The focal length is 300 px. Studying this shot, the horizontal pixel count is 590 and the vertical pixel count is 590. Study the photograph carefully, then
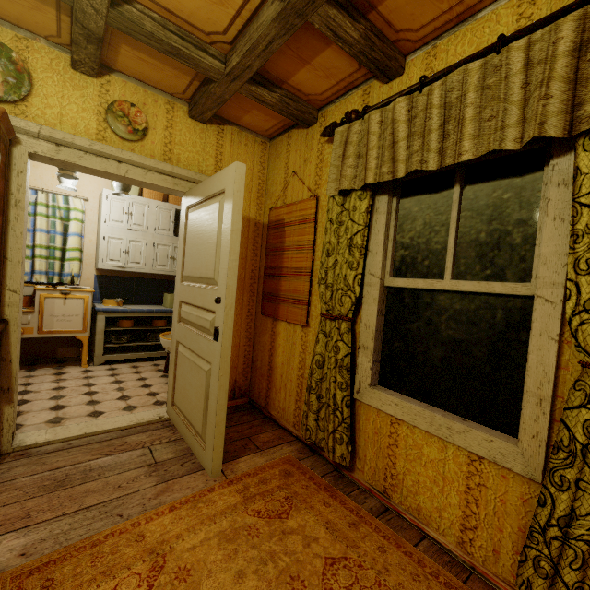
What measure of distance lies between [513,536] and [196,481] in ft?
5.84

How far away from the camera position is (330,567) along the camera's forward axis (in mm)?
1432

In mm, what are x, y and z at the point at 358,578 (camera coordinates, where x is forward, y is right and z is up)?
(1389, 297, -1334)

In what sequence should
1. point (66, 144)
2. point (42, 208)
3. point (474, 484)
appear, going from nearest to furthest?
point (474, 484) < point (66, 144) < point (42, 208)

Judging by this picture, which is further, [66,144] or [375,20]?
[66,144]

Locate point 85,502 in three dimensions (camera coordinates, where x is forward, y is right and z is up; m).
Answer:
(1.71, -1.22, -1.21)

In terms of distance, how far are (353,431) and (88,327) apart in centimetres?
377

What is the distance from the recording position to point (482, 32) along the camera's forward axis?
1.58 meters

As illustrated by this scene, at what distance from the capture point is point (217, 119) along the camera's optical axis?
285 centimetres

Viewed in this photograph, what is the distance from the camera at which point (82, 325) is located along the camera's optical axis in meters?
3.95

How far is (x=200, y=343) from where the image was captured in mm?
2230

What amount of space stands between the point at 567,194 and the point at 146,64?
9.24 ft

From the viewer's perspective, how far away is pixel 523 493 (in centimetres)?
135

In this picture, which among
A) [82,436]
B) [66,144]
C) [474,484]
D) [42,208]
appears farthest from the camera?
[42,208]

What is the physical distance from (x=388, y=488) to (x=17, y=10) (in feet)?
12.5

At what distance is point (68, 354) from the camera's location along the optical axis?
4.41 meters

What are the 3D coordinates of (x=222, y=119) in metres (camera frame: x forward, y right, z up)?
(2.88, -0.71, 1.72)

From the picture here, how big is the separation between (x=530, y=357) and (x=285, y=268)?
197 centimetres

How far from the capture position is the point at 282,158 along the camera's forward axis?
302 centimetres

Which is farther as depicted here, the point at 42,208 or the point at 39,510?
the point at 42,208

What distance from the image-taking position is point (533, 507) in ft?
4.33

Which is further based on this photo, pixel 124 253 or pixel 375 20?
pixel 124 253

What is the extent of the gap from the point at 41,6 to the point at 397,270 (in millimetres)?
2771
